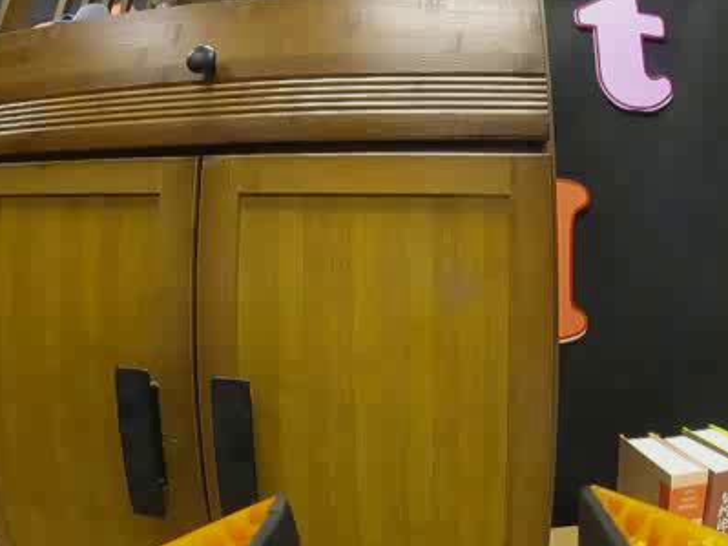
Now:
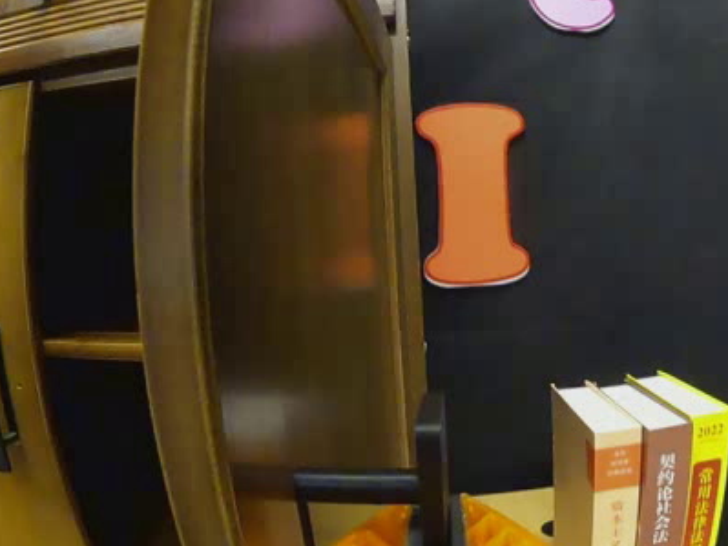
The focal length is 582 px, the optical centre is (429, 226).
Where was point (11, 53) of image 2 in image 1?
[175, 126]
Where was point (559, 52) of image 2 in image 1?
[622, 129]
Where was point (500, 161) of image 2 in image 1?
[568, 231]
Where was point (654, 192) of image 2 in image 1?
[702, 261]
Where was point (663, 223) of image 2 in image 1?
[708, 290]
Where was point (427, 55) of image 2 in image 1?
hidden
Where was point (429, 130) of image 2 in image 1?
hidden
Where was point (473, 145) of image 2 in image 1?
hidden
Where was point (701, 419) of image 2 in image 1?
out of view
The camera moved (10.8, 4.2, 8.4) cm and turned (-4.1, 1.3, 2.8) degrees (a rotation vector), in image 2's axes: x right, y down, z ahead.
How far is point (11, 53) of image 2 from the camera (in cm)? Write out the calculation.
Match in image 1: (175, 126)
Lens distortion: too large to triangulate
Estimated depth ≈ 37.8 cm
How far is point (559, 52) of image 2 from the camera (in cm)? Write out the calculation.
Match in image 1: (622, 129)
Lens distortion: too large to triangulate
Estimated depth ≈ 94.5 cm
